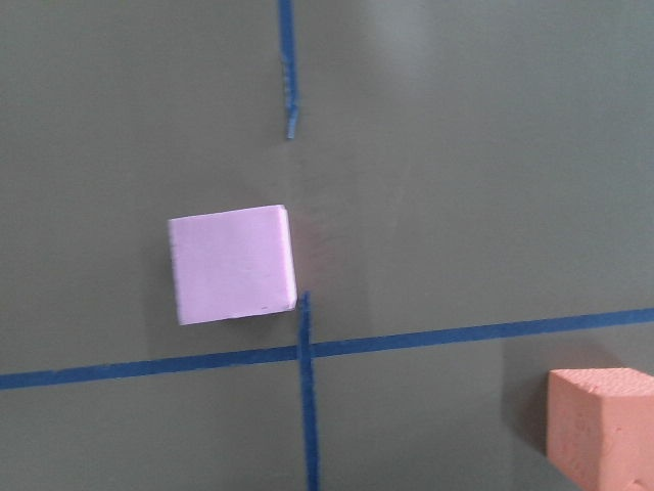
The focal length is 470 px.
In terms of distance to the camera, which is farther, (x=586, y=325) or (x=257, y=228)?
(x=586, y=325)

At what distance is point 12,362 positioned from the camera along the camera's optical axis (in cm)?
31.9

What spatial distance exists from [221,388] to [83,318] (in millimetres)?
105

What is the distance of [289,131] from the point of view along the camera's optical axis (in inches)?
12.90

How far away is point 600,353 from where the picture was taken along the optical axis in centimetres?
34.0

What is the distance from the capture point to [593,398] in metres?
0.286

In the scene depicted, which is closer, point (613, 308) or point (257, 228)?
point (257, 228)

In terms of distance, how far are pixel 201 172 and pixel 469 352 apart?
8.84 inches

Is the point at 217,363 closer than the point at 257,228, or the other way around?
the point at 257,228

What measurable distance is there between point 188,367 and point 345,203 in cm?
15.6

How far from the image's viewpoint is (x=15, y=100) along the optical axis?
0.319 meters

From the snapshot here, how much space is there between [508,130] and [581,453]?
217 mm

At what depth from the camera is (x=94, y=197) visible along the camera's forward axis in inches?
12.66

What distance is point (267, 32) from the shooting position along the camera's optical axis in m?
0.327

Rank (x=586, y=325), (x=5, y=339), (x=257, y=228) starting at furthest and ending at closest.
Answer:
(x=586, y=325)
(x=5, y=339)
(x=257, y=228)

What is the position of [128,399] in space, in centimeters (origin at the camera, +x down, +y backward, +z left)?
(10.3, -32.2, 13.5)

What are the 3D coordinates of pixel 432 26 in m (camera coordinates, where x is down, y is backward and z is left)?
(-0.155, -0.333, -0.074)

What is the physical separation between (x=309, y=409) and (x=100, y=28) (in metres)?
0.298

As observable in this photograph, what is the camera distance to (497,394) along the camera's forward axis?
1.099ft

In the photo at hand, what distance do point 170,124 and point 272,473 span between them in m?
0.250

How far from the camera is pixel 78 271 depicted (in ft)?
1.053

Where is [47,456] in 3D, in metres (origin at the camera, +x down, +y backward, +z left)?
(0.142, -0.319, 0.189)

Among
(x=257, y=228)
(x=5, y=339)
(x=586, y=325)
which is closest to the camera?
(x=257, y=228)
